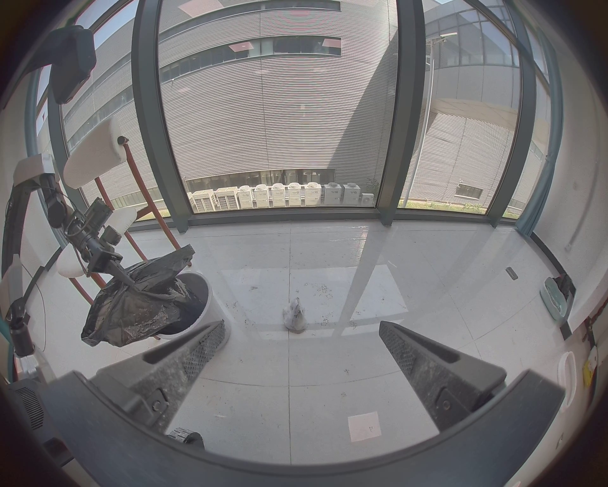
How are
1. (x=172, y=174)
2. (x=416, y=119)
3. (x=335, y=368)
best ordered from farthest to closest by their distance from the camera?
(x=172, y=174) > (x=416, y=119) > (x=335, y=368)

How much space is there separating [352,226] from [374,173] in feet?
1.30

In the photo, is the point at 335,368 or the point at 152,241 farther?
the point at 152,241

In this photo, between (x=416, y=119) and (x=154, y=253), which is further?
(x=154, y=253)

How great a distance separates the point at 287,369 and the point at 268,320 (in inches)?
7.91

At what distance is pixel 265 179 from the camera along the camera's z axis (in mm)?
1023

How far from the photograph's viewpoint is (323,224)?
42.83 inches

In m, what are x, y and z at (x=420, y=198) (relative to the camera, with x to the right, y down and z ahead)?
(0.941, -0.375, 1.116)

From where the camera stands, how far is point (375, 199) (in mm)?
1137

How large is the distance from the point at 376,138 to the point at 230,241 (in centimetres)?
111.8

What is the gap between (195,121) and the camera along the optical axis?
2.437 feet

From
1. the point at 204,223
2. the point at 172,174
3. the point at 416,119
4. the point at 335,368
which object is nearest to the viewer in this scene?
the point at 335,368

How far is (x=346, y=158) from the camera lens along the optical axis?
0.95 meters

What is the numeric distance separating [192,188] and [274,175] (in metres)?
0.62

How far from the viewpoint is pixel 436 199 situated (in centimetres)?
112.0

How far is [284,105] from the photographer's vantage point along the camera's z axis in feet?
2.45

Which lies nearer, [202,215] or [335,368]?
[335,368]

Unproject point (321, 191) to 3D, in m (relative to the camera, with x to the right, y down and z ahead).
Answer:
(0.124, -0.367, 1.088)

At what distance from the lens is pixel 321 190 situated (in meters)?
1.08

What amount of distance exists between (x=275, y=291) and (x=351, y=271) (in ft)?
1.24

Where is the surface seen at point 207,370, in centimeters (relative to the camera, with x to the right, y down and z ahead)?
(-33.7, 44.2, 43.7)

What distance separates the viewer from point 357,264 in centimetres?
81.8

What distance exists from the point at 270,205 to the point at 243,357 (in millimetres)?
939
